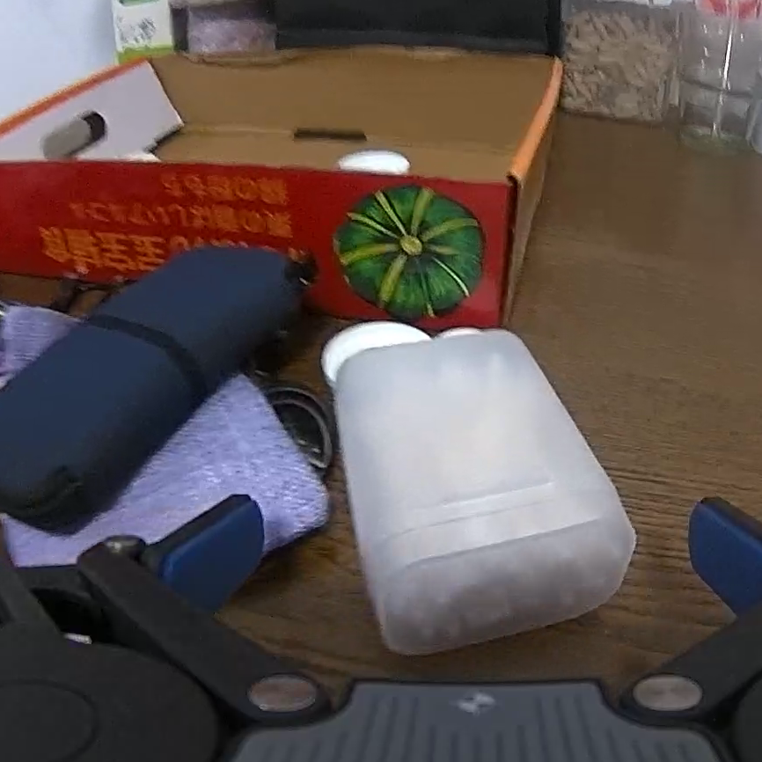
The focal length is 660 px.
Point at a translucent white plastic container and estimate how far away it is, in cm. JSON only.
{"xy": [484, 508], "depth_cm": 15.1}
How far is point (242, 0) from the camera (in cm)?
55.4
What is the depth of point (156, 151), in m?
0.453
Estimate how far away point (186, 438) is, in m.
0.189
